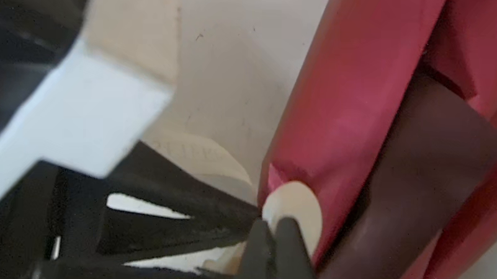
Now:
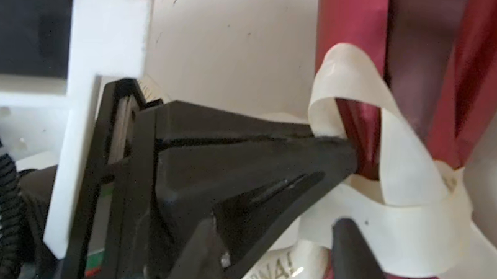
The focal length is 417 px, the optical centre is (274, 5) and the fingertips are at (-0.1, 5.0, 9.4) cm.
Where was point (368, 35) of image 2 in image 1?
[360, 138]
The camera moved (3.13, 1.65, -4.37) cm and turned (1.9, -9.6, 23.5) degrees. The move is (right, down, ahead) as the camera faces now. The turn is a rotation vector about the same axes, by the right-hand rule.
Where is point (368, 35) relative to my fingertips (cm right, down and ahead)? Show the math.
Match in image 1: (360, 138)
Lens distortion: small
Without the rotation = (360, 138) rotated by (-1.9, 9.6, -23.5) degrees = (489, 98)
Parallax in x = 489 - 368 = 121 px
Pixels from centre = 489 - 274 = 215 px
Depth = (focal length * move right - pixels from centre * move ahead) / parallax = (417 * 3.13 - 215 * (-4.37)) / 121 = (1305.21 - (-939.55)) / 121 = 2244.76 / 121 = 18.6 cm
Right of the camera = (x - centre x) * depth / focal length = (368 - 274) * 18.6 / 417 = 4.2 cm
Down from the camera = (y - centre y) * depth / focal length = (35 - 5) * 18.6 / 417 = 1.3 cm
From the fingertips = (right, down, depth) - fingertips = (4.2, 1.3, 18.6) - (-0.1, 5.0, 9.4) = (4.3, -3.7, 9.2) cm
Between the fingers? no
